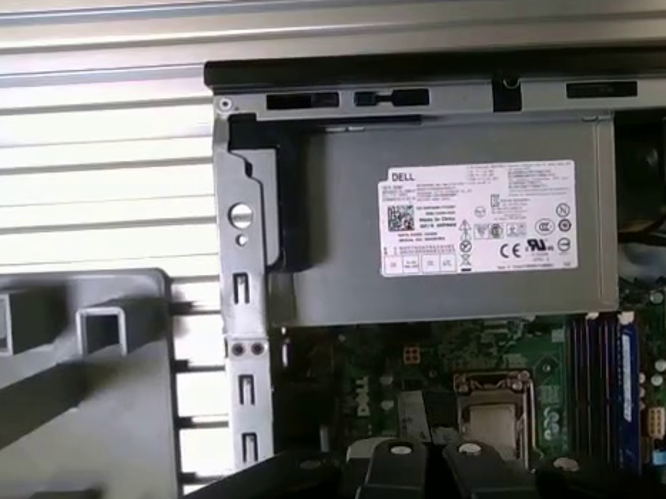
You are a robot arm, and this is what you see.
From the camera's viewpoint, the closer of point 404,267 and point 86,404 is point 404,267.
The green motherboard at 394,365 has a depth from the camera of 14 in.
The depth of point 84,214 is 15 in.
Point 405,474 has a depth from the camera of 4 in.
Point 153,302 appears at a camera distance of 15 in.
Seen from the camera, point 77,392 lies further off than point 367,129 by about 7 in.
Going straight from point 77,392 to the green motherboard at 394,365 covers 8 in.
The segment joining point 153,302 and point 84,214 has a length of 3 in.
